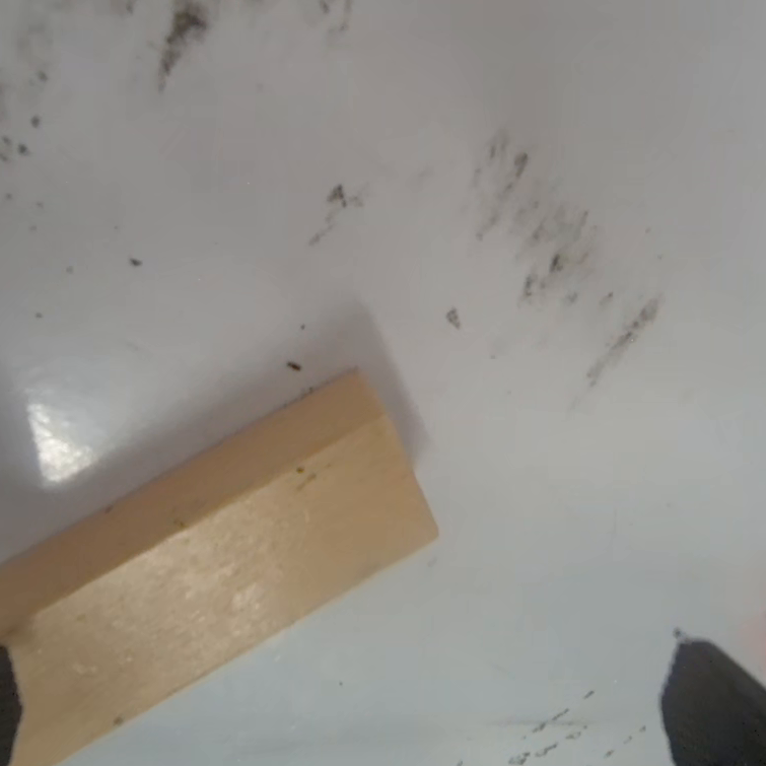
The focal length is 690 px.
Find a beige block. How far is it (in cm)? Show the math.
Location: (241, 540)
Edges: (93, 515), (188, 684)
Apparent size = √((188 - 93)² + (684 - 515)²) = 194 px
Actual size ≈ 3.1 cm
Distance = focal length · actual size / apparent size = 690 · 3.1 / 194 = 11.0 cm
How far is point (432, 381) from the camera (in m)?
0.125
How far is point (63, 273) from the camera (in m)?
0.098
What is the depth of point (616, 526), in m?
0.154
